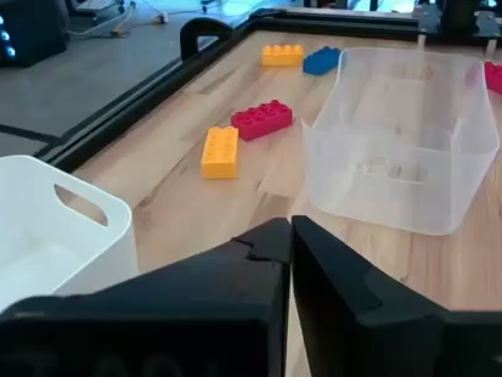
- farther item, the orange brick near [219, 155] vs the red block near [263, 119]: The red block
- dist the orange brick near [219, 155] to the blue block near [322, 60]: 11 in
